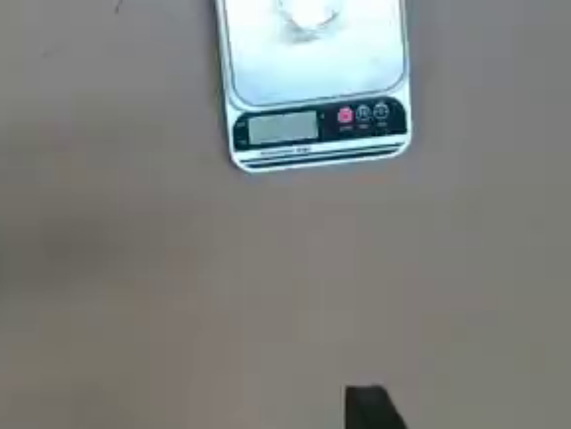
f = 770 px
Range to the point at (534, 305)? About 707mm
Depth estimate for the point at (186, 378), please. About 681mm
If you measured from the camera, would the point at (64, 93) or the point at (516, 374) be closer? The point at (64, 93)
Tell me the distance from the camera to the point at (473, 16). About 632mm
